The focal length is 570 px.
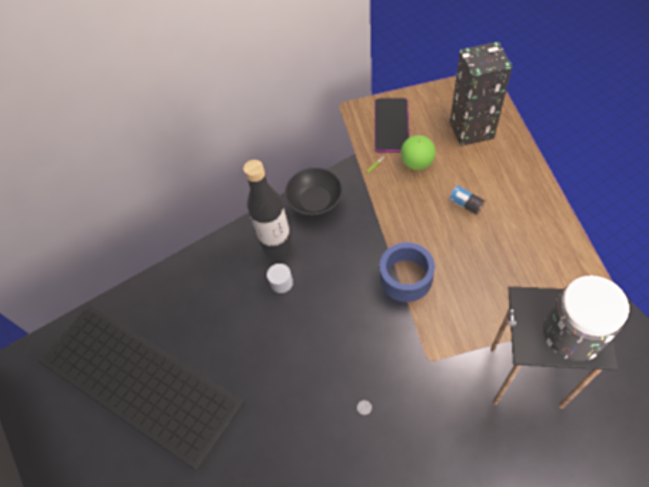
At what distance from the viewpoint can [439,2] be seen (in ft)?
8.586

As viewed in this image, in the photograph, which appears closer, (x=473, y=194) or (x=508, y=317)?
(x=508, y=317)

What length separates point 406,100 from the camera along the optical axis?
4.185 feet

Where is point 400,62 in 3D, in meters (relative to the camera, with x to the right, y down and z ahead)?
(0.323, -0.762, 2.437)

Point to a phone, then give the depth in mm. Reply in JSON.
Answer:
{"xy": [390, 124], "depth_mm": 1242}

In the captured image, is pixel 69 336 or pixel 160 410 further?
pixel 69 336

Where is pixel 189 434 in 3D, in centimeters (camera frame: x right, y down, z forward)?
(-21.9, 31.0, 92.1)

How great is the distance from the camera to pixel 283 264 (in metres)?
1.051

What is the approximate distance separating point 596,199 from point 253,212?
4.867 ft

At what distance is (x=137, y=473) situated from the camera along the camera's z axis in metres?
0.913

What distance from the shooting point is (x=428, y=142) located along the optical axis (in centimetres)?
114.2

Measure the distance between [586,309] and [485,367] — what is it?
0.323 m

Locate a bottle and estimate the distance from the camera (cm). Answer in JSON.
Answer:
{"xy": [266, 212], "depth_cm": 98.3}

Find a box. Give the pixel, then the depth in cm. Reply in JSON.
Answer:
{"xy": [479, 93], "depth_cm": 108.4}

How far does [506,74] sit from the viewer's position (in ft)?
3.474

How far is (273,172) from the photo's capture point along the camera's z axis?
5.049ft

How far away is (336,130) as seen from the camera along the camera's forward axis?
156.0 centimetres

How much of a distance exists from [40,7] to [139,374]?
2.005ft

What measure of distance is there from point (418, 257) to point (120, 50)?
65.4 centimetres

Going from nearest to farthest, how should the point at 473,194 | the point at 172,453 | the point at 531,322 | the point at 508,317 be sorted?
the point at 531,322, the point at 508,317, the point at 172,453, the point at 473,194
